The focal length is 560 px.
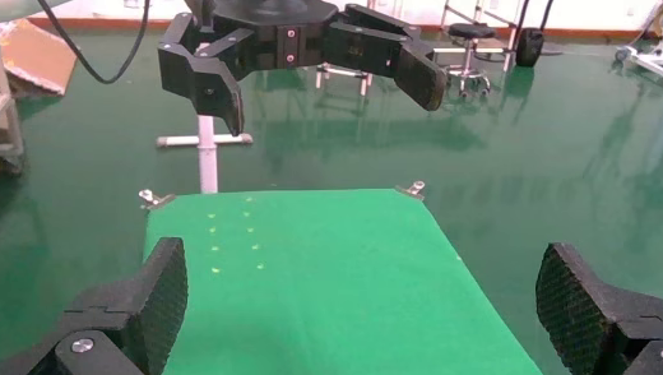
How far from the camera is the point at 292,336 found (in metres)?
0.938

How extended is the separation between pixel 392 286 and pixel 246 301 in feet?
0.913

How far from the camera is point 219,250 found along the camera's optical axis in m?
1.169

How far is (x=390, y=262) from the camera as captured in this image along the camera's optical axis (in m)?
1.132

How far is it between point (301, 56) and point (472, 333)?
28.35 inches

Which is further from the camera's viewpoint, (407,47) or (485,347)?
(485,347)

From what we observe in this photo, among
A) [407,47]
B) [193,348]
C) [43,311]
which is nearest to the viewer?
[407,47]

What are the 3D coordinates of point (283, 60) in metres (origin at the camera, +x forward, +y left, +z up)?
(0.363, 0.031, 0.081)

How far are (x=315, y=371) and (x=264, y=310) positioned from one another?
17.3cm

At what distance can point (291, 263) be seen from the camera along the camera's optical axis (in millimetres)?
1126

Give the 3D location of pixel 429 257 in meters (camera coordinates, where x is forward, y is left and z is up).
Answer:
(1.151, -0.203, -0.146)

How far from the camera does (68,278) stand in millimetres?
2356

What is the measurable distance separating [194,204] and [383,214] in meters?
0.452

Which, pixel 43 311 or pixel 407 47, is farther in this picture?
pixel 43 311

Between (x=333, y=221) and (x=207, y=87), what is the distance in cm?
98.4

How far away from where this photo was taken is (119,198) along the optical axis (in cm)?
297.9

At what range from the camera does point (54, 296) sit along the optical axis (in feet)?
7.389

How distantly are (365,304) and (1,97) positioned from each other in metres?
2.510

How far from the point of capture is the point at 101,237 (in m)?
2.634

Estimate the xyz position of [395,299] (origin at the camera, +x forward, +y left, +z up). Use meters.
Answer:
(1.029, -0.120, -0.209)

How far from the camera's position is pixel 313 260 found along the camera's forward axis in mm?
1138

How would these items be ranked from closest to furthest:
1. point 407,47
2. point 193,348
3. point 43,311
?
point 407,47 → point 193,348 → point 43,311

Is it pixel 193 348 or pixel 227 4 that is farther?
pixel 193 348
